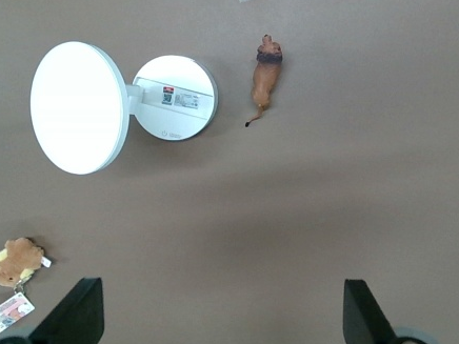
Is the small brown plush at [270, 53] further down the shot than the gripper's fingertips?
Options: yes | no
no
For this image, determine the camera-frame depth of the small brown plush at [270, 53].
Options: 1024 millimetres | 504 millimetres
504 millimetres
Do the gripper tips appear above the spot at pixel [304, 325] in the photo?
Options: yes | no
yes
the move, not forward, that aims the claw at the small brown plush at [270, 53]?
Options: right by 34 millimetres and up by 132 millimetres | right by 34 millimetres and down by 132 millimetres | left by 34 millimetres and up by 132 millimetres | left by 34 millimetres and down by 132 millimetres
right by 34 millimetres and up by 132 millimetres
